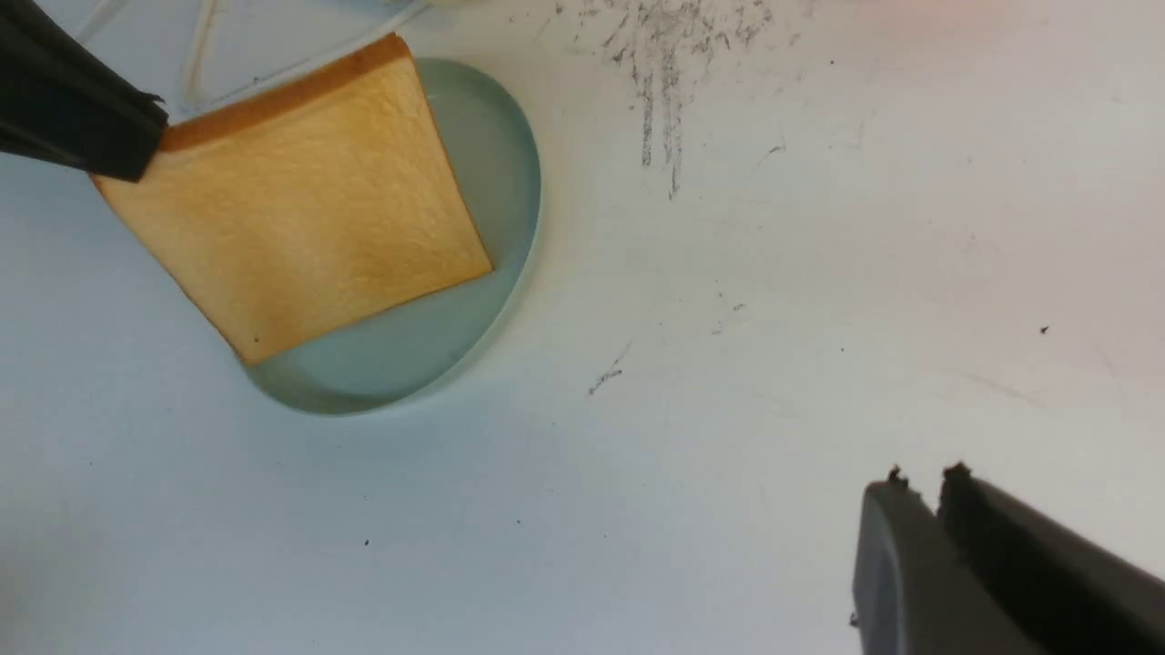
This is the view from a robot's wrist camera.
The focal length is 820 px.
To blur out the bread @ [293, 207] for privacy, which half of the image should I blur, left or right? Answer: Left
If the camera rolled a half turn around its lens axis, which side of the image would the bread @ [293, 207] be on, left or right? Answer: Right
